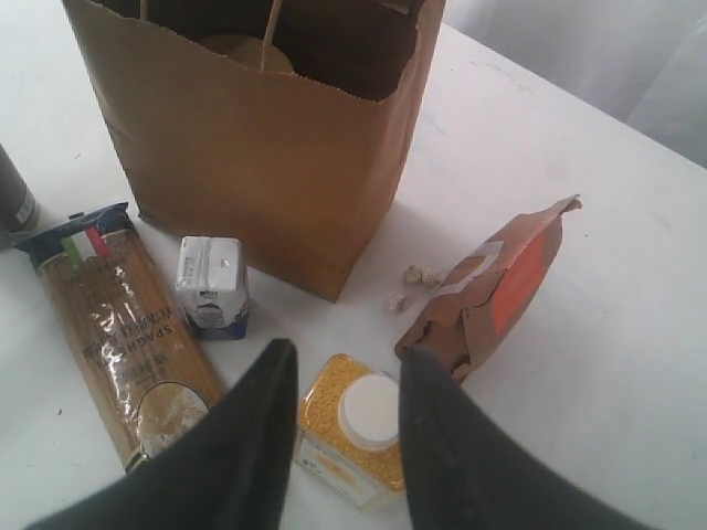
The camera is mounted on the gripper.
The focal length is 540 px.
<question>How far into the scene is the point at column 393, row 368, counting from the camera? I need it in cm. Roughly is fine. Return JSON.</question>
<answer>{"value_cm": 48}</answer>
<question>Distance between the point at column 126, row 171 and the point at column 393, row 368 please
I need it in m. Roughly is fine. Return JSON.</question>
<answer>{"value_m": 0.28}</answer>
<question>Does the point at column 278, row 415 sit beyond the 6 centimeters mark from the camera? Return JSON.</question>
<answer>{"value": true}</answer>
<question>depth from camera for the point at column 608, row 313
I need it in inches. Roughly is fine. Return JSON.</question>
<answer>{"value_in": 21}</answer>
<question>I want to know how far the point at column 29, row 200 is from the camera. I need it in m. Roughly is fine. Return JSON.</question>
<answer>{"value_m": 0.50}</answer>
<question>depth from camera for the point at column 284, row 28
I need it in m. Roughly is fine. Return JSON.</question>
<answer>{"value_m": 0.45}</answer>
